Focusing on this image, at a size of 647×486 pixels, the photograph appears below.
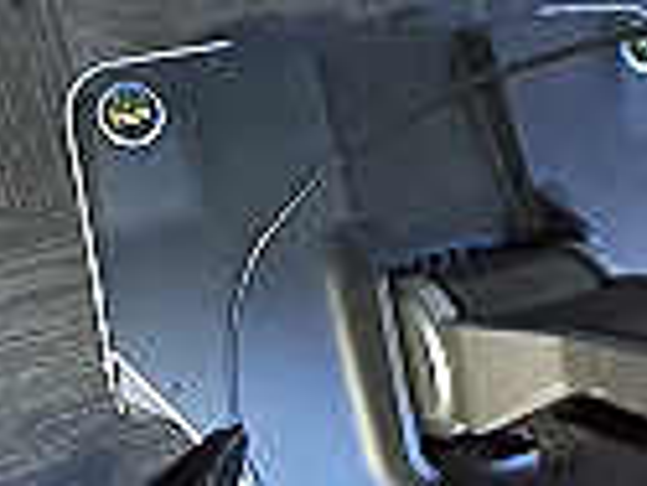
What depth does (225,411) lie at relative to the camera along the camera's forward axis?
1.225 ft

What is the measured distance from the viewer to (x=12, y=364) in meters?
0.589

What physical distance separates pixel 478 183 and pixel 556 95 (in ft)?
0.408

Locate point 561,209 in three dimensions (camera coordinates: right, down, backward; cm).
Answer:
(22.9, -3.2, -46.0)

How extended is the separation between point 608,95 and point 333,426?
1.473 ft

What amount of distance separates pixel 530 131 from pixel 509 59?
3.10 inches

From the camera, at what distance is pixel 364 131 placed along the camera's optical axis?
48.0 cm

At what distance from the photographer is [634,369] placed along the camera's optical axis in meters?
0.211

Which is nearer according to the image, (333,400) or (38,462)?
(333,400)

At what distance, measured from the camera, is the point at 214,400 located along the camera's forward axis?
0.373 meters

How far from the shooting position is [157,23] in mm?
655

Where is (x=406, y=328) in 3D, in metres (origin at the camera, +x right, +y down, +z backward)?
(0.064, 0.067, -0.365)

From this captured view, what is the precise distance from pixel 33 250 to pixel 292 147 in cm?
41.5

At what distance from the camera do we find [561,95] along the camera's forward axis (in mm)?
502

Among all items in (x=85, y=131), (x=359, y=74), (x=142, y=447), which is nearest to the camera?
(x=85, y=131)

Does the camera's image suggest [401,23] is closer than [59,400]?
No

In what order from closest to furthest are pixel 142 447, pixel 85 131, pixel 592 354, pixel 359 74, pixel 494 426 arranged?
pixel 592 354 → pixel 494 426 → pixel 85 131 → pixel 359 74 → pixel 142 447

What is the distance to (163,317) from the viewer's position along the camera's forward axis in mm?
374

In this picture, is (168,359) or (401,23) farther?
(401,23)

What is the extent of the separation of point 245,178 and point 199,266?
8.7 cm

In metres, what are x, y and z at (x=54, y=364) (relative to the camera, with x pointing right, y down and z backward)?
(-0.365, 0.165, -0.604)

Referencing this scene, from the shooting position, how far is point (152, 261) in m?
0.378

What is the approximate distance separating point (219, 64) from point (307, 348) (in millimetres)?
266
